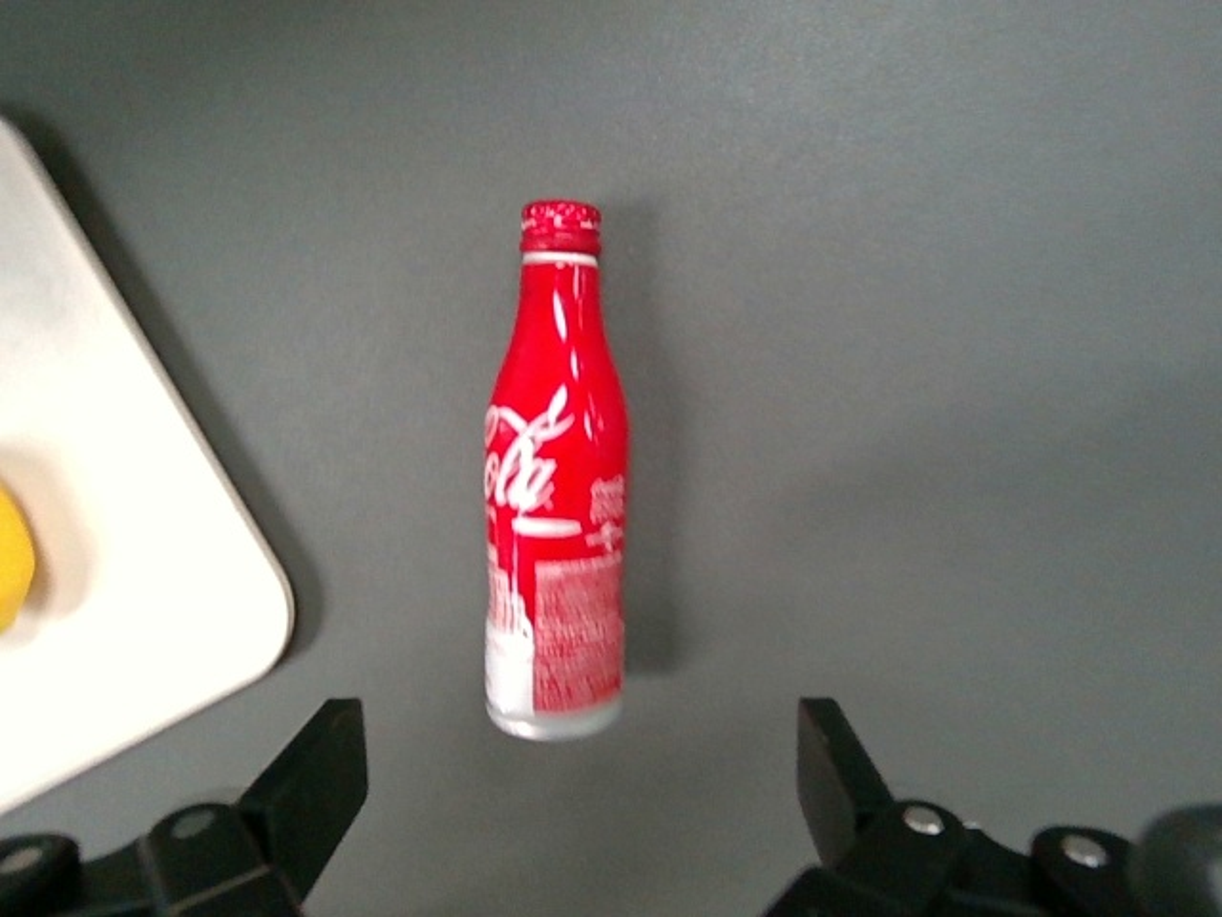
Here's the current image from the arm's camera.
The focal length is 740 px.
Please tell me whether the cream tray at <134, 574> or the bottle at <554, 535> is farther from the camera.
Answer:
the cream tray
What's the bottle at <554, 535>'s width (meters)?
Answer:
0.049 meters
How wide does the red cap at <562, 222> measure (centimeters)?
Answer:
1.8 centimeters
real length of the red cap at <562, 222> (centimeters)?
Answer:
2.7 centimeters
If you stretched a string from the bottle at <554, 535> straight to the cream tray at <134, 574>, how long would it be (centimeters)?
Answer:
20.9 centimeters
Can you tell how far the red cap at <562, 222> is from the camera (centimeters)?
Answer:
24.6 centimeters
